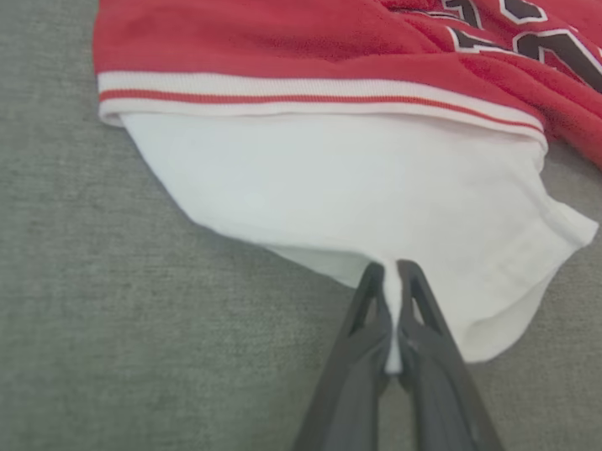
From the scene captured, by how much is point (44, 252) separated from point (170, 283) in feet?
0.102

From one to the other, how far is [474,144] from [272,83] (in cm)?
8.1

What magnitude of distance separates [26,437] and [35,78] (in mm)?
107

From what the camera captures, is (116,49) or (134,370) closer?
(134,370)

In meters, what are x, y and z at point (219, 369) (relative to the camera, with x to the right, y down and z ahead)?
(-0.020, 0.037, 0.106)

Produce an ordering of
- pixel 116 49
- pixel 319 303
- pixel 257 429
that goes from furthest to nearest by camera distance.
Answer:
pixel 116 49 > pixel 319 303 > pixel 257 429

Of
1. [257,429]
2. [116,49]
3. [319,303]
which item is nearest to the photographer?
[257,429]

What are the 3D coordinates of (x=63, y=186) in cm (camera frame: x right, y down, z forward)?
(-6.4, -1.0, 12.5)

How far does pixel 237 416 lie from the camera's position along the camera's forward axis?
0.101 m

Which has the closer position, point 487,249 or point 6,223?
point 6,223

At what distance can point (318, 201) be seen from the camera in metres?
0.138

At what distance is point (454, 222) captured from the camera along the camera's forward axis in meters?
0.140

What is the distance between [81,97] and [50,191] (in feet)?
0.119

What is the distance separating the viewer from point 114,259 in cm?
11.6

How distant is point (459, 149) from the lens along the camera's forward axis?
0.156 metres

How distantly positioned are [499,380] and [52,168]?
0.485 ft

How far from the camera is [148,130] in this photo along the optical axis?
0.447 ft

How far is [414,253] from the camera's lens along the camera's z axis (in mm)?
132

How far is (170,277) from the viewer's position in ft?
0.381

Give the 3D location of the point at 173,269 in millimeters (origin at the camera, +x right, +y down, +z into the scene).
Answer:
(-34, 12, 118)

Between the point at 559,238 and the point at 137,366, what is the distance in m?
0.143

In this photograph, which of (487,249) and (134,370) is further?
(487,249)

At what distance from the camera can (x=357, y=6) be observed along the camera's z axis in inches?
6.40
